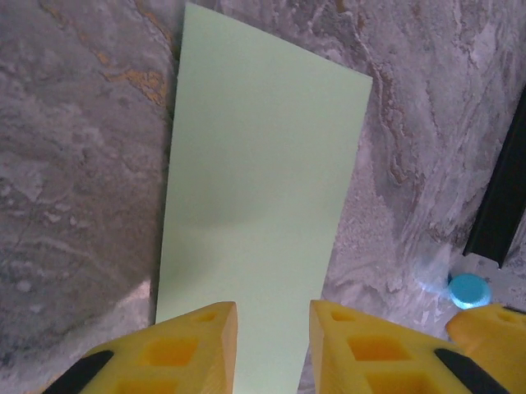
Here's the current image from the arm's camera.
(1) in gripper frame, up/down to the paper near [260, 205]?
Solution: Moving 1.8 cm up aligns it.
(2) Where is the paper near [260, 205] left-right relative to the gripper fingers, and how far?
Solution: It comes to 0.4 cm to the left.
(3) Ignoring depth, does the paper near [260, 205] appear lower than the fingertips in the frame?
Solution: No.
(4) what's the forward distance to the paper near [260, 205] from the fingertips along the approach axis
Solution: 3.7 cm or so.
